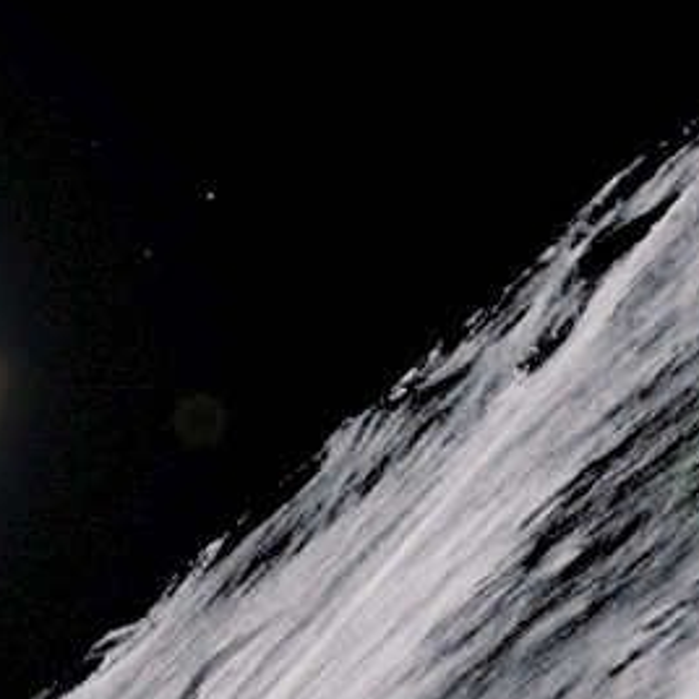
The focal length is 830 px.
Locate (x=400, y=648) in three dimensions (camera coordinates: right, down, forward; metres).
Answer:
(1.51, 8.95, 24.12)

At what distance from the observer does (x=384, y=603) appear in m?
35.0

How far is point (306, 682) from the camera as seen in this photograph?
34559 millimetres

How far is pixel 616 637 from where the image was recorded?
13506mm

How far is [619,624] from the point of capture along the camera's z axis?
14044 millimetres

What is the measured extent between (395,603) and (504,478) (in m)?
12.3

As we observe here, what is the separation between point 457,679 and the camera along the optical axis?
56.2ft

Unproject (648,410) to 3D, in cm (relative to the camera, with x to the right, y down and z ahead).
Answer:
(1128, 247, 3195)

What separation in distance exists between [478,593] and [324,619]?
178ft

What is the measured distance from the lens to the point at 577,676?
13.0m

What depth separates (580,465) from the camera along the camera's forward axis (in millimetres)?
30623

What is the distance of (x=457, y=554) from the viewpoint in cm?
3174

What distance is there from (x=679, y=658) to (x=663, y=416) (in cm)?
1899

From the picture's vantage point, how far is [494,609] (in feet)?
66.7

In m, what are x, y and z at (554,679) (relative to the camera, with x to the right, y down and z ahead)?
(3.41, 5.54, 13.55)
